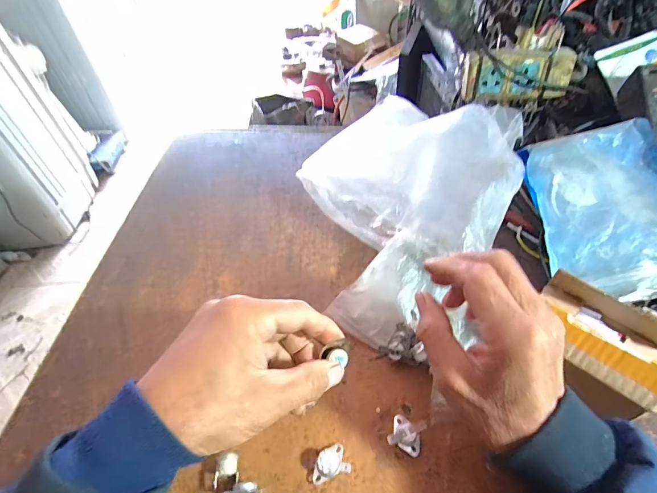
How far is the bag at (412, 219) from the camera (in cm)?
42.2
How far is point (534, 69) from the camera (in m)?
0.469
